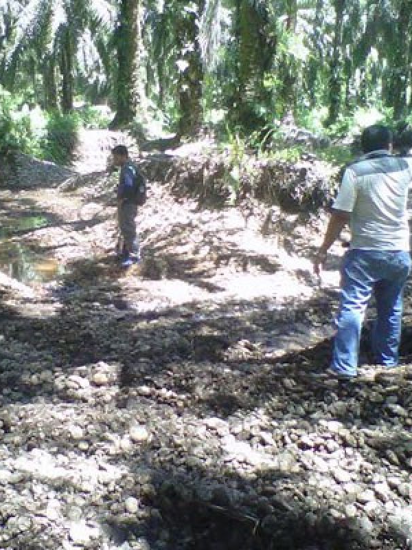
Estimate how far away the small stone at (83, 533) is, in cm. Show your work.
Edges: (68, 533), (98, 533)
Physical size ≈ 14.2 cm
Apparent size = 98 - 68 = 30 px
Focal length ≈ 590 px
Distance = focal length · physical size / apparent size = 590 · 14.2 / 30 = 279.3 cm
